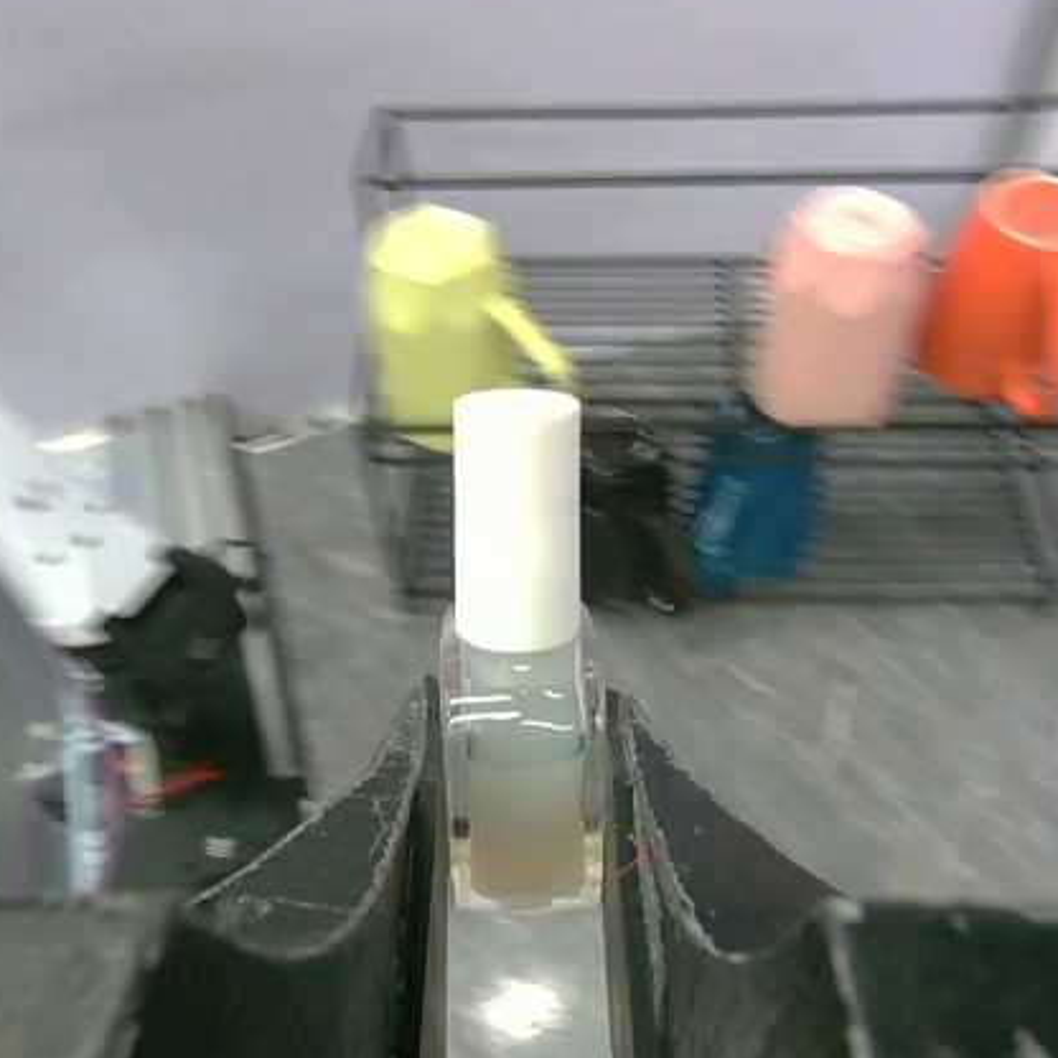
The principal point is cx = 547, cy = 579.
What is the position of the bottle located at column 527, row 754 in cm, measured from the camera along the axes x right, y down, z forward? -> (-0.2, 2.1, 12.0)
Give the pale pink cup's coordinates in the camera frame, in cm, with axes x right, y down, z forward. -> (14.6, -15.2, 48.9)
Where would the orange mug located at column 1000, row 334 be in the camera's coordinate system (x right, y down, z forward)? Give x, y, z in cm. -> (24.6, -13.3, 53.6)
